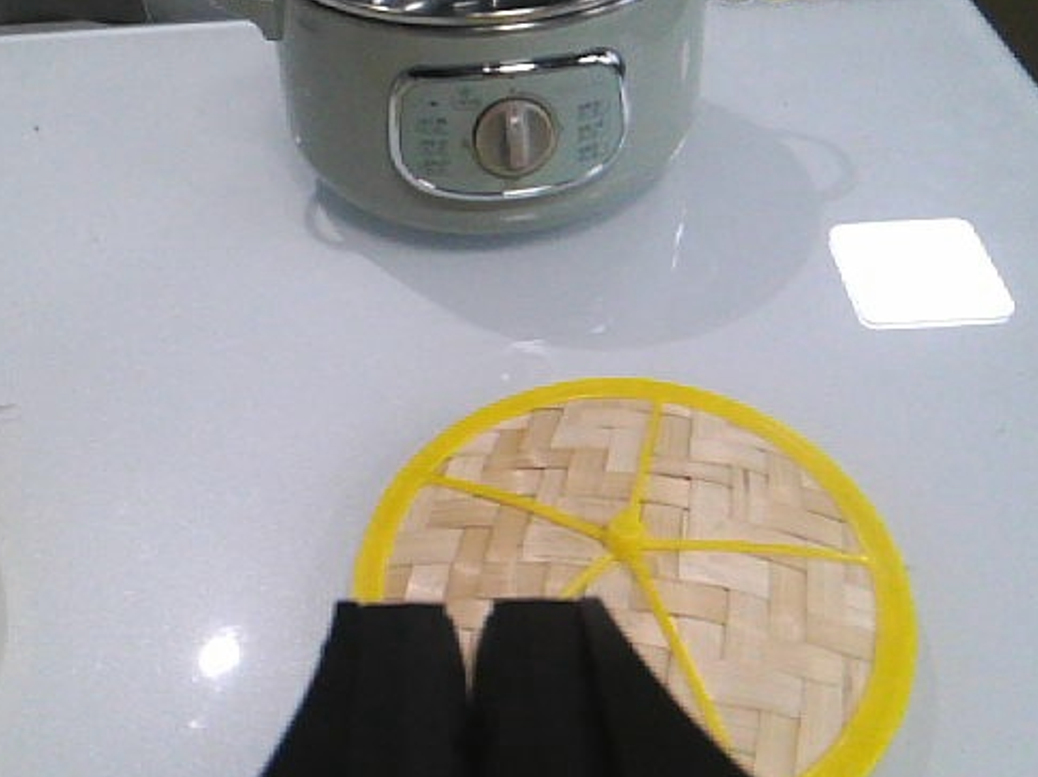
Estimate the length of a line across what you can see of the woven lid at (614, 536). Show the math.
True size: about 21.4 cm
Endpoints: (424, 449), (911, 672)
Size in pixels = sqrt((911 - 424)^2 + (672 - 449)^2) = 536 px
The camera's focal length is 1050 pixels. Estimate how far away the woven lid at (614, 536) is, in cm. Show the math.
Depth = focal length * true size / size in pixels = 1050 * 21.4 / 536 = 41.9 cm
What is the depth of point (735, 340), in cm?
54.1
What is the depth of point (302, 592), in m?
0.449
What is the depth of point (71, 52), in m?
0.781
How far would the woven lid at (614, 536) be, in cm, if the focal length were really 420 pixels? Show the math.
Depth = focal length * true size / size in pixels = 420 * 21.4 / 536 = 16.8 cm
